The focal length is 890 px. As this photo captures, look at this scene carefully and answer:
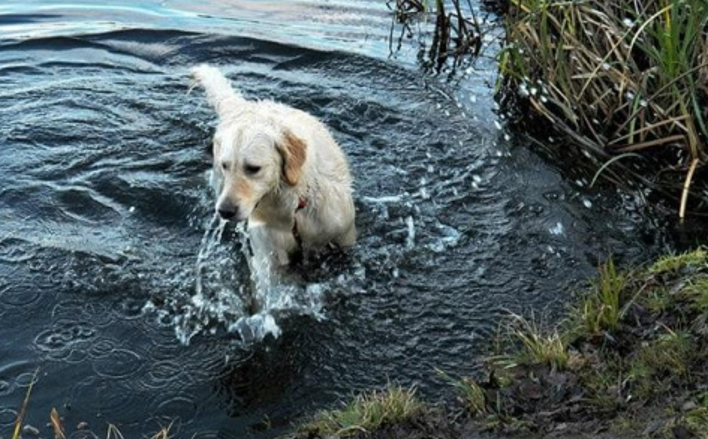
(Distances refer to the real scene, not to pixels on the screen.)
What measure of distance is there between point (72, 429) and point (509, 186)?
11.6 ft

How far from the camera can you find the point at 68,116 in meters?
7.38

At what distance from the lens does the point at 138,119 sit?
7.40 m

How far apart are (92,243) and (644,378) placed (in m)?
3.51

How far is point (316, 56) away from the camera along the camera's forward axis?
8.63 m

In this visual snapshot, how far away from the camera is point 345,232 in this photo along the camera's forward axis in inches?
219

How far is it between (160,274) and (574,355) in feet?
8.43

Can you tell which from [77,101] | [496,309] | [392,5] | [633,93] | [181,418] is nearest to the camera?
[181,418]

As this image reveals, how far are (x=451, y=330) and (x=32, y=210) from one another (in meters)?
3.08

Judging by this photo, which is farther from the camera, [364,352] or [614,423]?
[364,352]

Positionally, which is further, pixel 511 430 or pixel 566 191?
pixel 566 191

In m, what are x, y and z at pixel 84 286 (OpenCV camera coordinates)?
(-1.59, 0.40, 5.22)

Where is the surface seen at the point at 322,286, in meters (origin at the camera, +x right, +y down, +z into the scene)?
(-0.19, 0.40, 5.33)

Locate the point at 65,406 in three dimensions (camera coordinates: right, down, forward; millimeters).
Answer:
(-1394, 903, 4274)

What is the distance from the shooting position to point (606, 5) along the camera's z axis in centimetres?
655

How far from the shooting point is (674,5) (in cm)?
578

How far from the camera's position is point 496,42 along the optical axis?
909 cm

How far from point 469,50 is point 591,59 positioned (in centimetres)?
244

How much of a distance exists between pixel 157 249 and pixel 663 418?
133 inches

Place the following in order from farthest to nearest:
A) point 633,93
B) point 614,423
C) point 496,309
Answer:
point 633,93 → point 496,309 → point 614,423

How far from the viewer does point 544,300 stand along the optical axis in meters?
5.11

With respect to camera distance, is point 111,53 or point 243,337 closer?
point 243,337

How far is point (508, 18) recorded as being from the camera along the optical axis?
24.4ft
